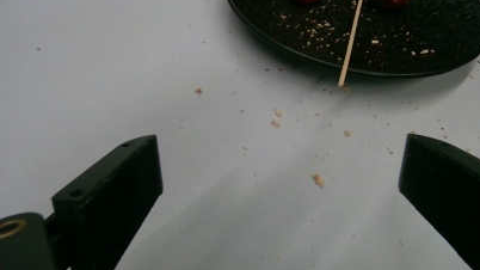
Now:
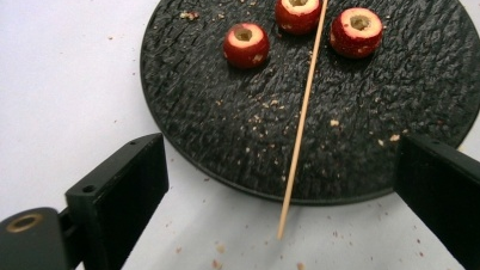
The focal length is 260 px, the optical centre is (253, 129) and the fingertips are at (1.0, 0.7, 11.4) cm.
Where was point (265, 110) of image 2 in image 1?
[319, 28]
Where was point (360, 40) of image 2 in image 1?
out of view
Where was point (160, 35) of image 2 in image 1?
out of view
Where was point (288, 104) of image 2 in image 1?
[337, 27]
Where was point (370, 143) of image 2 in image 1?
[405, 54]
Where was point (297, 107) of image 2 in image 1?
[344, 30]
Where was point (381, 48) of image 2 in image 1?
[410, 6]
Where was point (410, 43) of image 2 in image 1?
[432, 5]
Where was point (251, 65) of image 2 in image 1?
out of view
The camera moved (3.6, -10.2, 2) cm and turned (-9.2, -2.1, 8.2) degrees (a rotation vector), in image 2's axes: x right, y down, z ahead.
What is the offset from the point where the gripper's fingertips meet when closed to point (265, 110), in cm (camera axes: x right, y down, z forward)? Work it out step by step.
In image 1: (319, 28)
Lens distortion: small
Without the rotation = (319, 28) rotated by (9.2, 2.1, -8.2) degrees = (316, -35)
Shift in y = -35 - 110 = -145 px
Pixels from centre = -35 - 129 = -164 px
Depth = (focal length * move down - pixels from centre * move ahead) / shift = (260 * (-10.2) - (-164) * 2) / (-145) = (-2652 - (-328)) / (-145) = -2324 / (-145) = 16.0 cm
Right of the camera = (x - centre x) * depth / focal length = (265 - 253) * 16.0 / 260 = 0.7 cm
Down from the camera = (y - centre y) * depth / focal length = (110 - 129) * 16.0 / 260 = -1.2 cm
Offset = (right, down, depth) - fingertips = (0.7, -1.2, 16.0) - (1.0, 0.7, 11.4) = (-0.3, -1.9, 4.6) cm
Between the fingers? no
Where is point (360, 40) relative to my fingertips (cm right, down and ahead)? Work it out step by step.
In image 1: out of view, so can't triangulate
Depth: about 15.6 cm
Right of the camera = (x - centre x) * depth / focal length = (360 - 253) * 15.6 / 260 = 6.4 cm
Down from the camera = (y - centre y) * depth / focal length = (40 - 129) * 15.6 / 260 = -5.3 cm
Offset = (right, down, depth) - fingertips = (6.4, -5.3, 15.6) - (1.0, 0.7, 11.4) = (5.4, -6.0, 4.2) cm
Between the fingers? no
